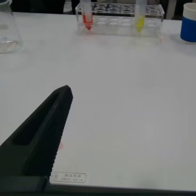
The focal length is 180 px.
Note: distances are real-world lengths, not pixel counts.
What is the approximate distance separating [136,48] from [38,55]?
9.65 inches

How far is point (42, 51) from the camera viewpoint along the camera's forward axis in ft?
1.54

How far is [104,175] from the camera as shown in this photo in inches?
8.69

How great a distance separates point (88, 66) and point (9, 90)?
0.16 metres

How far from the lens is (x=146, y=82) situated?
1.155ft

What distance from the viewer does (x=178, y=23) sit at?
1.904 feet

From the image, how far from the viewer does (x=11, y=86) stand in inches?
14.55

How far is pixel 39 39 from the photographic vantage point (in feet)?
1.71

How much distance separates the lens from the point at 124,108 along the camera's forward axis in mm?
304

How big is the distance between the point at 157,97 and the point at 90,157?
0.542 ft

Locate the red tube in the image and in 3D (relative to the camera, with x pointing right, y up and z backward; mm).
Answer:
[86,16], at (-30, 225, -500)

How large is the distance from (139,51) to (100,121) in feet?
0.82

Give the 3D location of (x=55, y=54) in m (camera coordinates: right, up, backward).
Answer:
(-0.102, 0.107, -0.455)

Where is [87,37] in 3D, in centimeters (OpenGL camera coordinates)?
(-2.6, 17.1, -51.6)

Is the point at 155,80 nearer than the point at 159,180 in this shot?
No

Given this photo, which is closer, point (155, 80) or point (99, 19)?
point (155, 80)

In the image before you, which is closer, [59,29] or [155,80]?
[155,80]

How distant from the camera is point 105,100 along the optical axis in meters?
0.32
